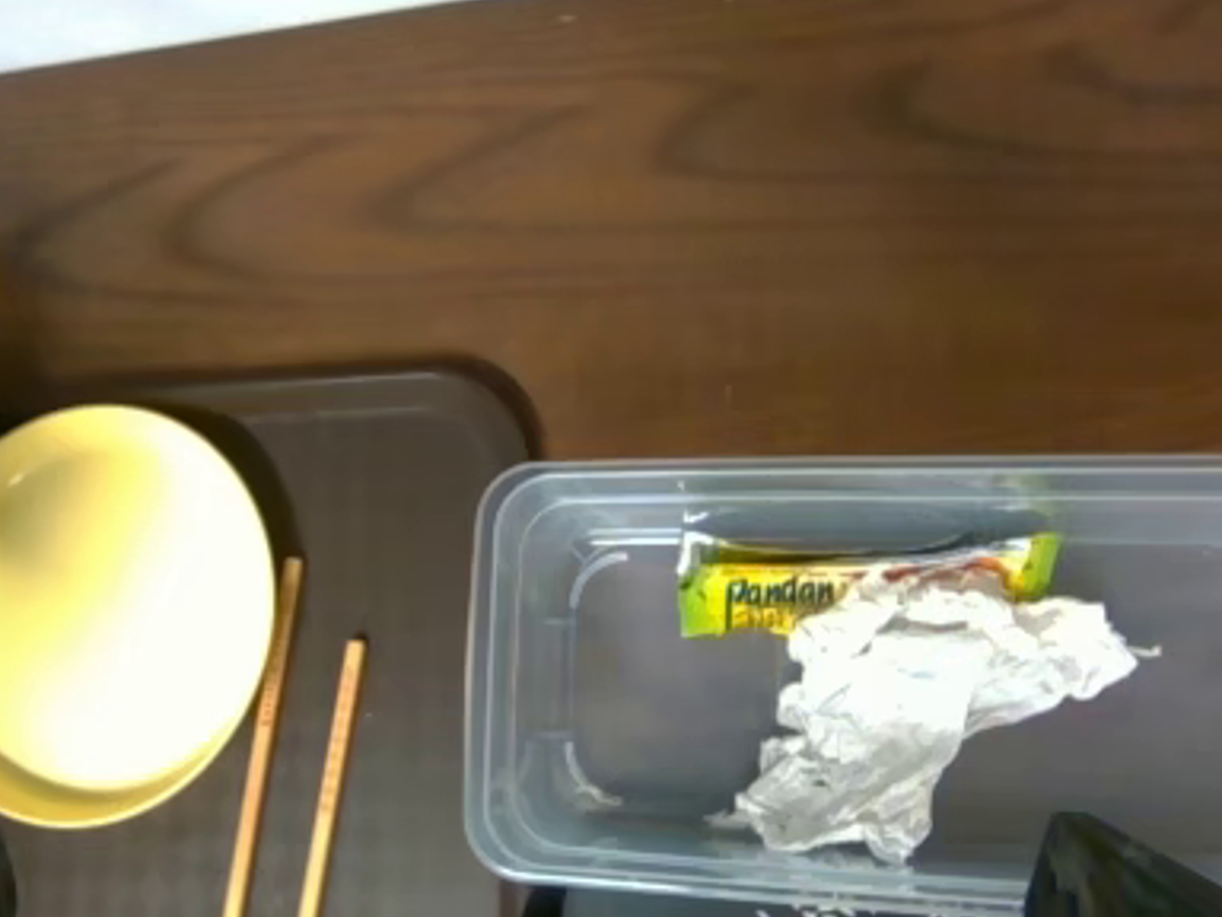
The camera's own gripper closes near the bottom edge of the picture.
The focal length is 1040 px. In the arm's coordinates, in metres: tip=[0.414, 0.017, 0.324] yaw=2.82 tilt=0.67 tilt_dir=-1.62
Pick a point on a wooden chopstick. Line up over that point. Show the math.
Wooden chopstick: pixel (358, 647)
Where the gripper would land: (683, 783)
Offset right in the image ≈ -0.137 m
Offset up in the image ≈ 0.054 m
Image right, in the arm's axes = (cos(yaw), sin(yaw)) = (cos(2.82), sin(2.82)) = (-0.949, 0.316)
Image up, in the arm's axes = (-sin(yaw), cos(yaw)) = (-0.316, -0.949)
Move = offset right · image right + offset up · image up = -0.137 · (-0.949, 0.316) + 0.054 · (-0.316, -0.949) = (0.113, -0.095) m
Goal = tip + move = (0.414, 0.017) + (0.113, -0.095) = (0.527, -0.078) m
Distance to move = √(0.113² + (-0.095)²) = 0.148 m
Lined up to begin with (within 0.02 m)? 0.148 ≥ 0.02, so no
